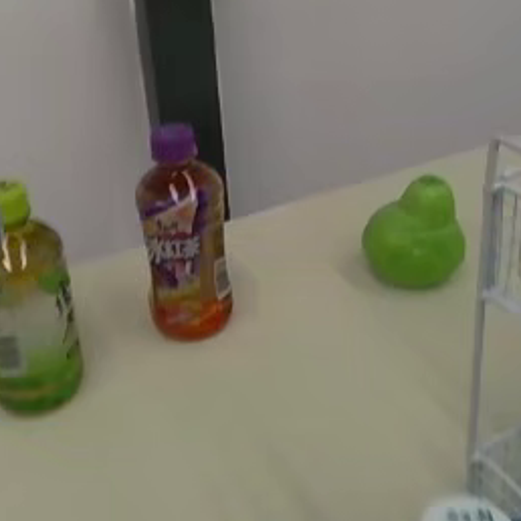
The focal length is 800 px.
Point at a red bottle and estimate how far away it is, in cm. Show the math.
Location: (180, 192)
Opposite edges: (144, 235), (222, 229)
Apparent size = sqrt((222 - 144)^2 + (235 - 229)^2) = 78 px
Real size ≈ 5.3 cm
Distance = focal length * real size / apparent size = 800 * 5.3 / 78 = 54.4 cm
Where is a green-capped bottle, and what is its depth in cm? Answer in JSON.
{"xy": [31, 334], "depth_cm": 48.5}
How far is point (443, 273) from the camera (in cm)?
58.9
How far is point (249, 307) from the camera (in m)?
0.600
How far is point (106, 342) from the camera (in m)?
0.577
